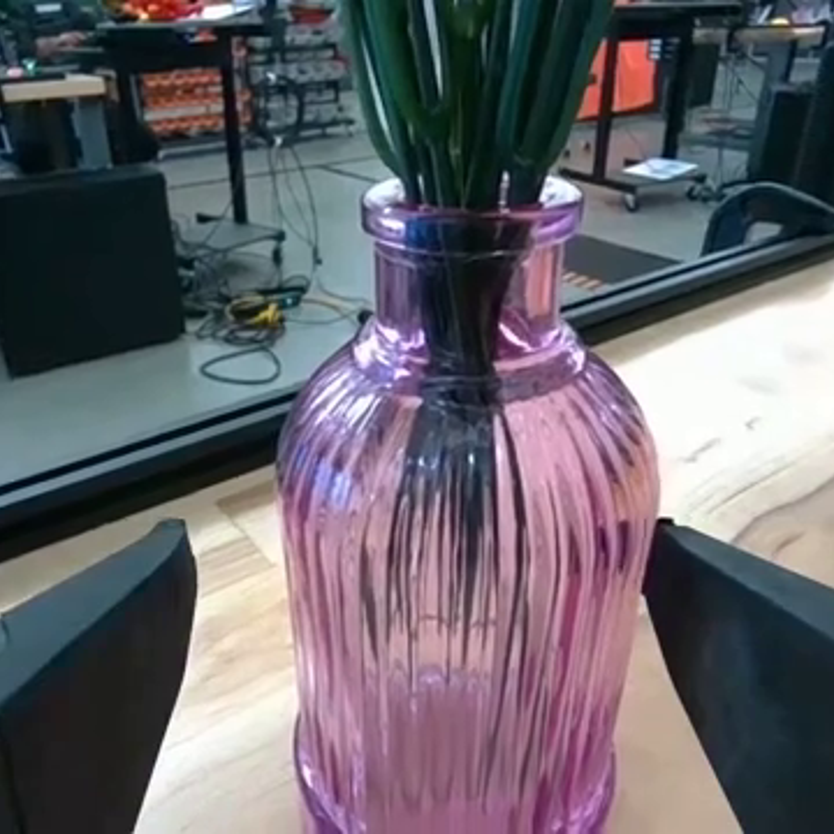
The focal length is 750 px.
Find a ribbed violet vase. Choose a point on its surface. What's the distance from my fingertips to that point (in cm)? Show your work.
Where the fingertips would meet: at (423, 555), depth: about 11.0 cm
Ribbed violet vase: at (469, 510), depth: about 10.7 cm
Forward = object depth - fingertip depth = 10.7 - 11.0 = -0.3 cm
Right of the fingertips: about 0.6 cm
Down from the fingertips: about -0.7 cm
Straight-line distance = sqrt(forward^2 + right^2 + down^2) = sqrt((-0.3)^2 + 0.6^2 + (-0.7)^2) = 1.0 cm
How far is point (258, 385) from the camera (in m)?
2.285
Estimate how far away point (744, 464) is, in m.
0.275
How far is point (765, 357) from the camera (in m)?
0.352
